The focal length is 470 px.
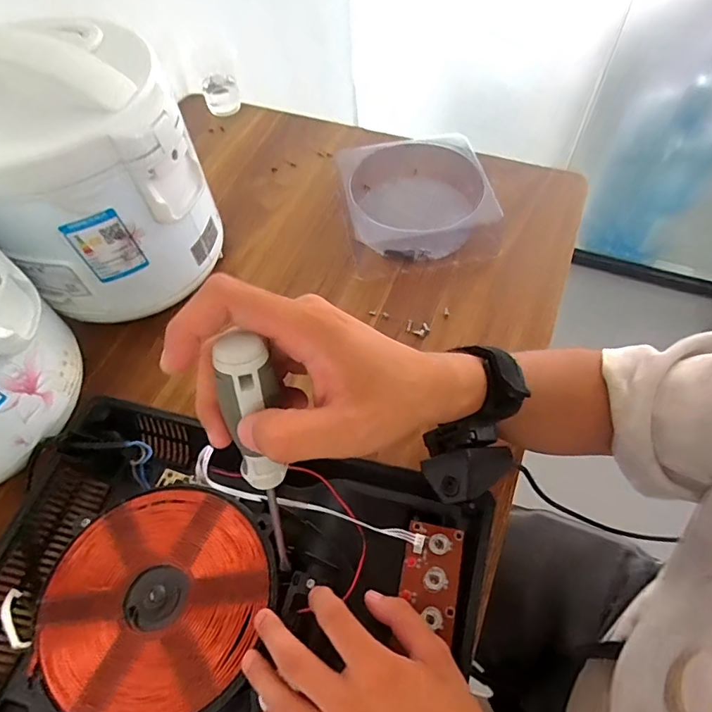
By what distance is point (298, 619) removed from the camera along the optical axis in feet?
1.036

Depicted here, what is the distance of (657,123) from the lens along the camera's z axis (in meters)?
1.176

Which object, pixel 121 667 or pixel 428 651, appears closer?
pixel 428 651

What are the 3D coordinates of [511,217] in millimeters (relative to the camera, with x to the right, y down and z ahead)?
(191, -168, 581)

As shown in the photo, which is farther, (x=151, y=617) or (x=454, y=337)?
(x=454, y=337)

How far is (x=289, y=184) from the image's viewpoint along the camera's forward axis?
640 millimetres

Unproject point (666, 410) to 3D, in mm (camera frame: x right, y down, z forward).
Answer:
(205, 36, 305)

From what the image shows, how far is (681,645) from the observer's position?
1.012 ft

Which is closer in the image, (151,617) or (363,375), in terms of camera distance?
(363,375)

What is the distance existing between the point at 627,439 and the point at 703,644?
5.23 inches

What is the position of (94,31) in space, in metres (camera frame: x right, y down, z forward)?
(-0.227, -0.282, 0.433)

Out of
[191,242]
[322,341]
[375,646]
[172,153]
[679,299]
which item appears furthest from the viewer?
[679,299]

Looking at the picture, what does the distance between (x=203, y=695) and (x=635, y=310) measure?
1.631 m

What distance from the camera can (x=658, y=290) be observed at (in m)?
1.473

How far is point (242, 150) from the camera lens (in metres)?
0.684

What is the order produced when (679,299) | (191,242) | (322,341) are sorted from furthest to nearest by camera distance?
(679,299), (191,242), (322,341)

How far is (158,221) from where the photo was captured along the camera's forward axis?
1.406 ft

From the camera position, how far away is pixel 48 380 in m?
0.399

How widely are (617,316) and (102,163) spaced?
5.195 ft

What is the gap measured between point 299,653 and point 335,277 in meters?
0.388

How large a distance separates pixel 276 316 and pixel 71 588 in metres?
0.274

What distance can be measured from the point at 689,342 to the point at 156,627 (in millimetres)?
420

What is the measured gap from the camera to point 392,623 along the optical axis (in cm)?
28.7
